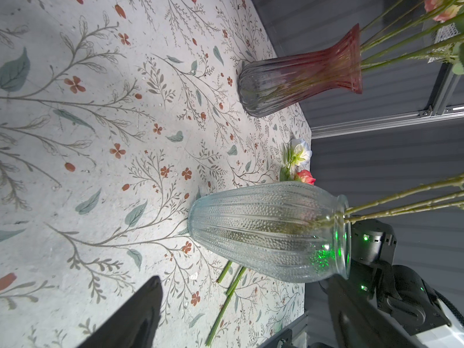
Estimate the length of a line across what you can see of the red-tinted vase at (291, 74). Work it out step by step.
True span ~ 21.1 cm
Edge pixels: (238, 87), (360, 58)
Apparent span = sqrt((360 - 238)**2 + (87 - 58)**2) = 125 px
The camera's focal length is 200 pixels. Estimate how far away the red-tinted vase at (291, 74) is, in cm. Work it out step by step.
Distance = focal length * true span / apparent span = 200 * 21.1 / 125 = 33.8 cm
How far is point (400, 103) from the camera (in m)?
0.74
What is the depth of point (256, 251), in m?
0.20
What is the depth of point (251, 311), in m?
0.41
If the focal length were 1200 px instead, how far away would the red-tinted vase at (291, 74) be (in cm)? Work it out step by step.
Distance = focal length * true span / apparent span = 1200 * 21.1 / 125 = 202.6 cm
